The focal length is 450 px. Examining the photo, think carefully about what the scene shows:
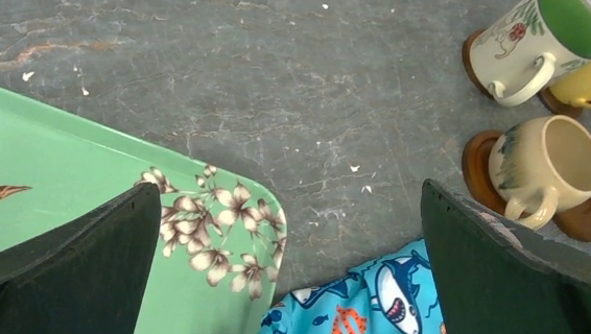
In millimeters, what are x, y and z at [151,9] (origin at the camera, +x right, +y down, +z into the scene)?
(-144, -158, 441)

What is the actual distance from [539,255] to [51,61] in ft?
1.362

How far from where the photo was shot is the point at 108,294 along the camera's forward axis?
108mm

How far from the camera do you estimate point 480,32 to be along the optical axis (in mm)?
609

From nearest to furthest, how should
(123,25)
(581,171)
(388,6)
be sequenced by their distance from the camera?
(123,25) → (581,171) → (388,6)

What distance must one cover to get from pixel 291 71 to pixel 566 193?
0.299m

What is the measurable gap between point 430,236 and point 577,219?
513 mm

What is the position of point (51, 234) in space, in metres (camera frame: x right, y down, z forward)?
(-0.054, 0.015, 0.100)

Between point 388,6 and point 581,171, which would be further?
point 388,6

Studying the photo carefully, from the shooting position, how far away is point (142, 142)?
37.8 cm

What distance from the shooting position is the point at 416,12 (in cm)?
58.2

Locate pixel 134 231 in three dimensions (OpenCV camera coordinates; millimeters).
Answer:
(-44, 17, 124)

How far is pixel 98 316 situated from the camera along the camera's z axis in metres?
0.103

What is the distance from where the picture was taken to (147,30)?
0.432 m

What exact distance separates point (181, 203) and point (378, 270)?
0.180 metres

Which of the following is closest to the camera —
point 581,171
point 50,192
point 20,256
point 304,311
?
point 20,256

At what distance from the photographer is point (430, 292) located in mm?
407

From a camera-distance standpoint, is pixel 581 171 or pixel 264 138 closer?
pixel 264 138

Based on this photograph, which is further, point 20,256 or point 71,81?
point 71,81

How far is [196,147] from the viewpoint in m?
0.413

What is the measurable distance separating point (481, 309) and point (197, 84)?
375 mm

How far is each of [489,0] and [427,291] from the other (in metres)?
0.463

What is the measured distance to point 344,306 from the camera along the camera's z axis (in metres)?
0.395
